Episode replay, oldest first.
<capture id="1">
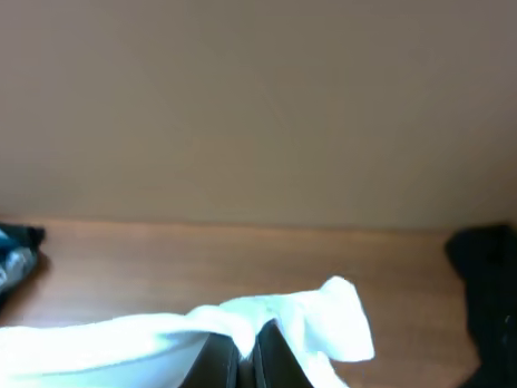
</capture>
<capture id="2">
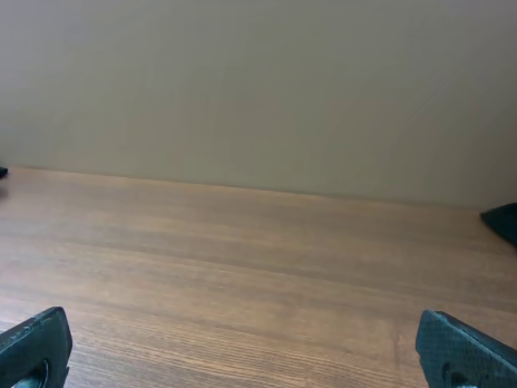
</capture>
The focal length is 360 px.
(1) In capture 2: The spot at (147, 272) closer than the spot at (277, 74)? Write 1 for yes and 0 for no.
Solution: 1
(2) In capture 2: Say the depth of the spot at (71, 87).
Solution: approx. 63.4 cm
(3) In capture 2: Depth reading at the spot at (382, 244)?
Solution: approx. 48.8 cm
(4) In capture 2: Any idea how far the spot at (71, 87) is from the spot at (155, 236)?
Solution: approx. 34.3 cm
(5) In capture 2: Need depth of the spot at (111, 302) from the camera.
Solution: approx. 37.5 cm
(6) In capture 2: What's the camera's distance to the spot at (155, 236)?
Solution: approx. 49.5 cm
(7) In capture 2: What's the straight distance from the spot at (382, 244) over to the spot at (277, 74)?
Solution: approx. 29.5 cm
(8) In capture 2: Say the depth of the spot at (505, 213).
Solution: approx. 55.5 cm
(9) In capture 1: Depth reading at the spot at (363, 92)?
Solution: approx. 49.8 cm
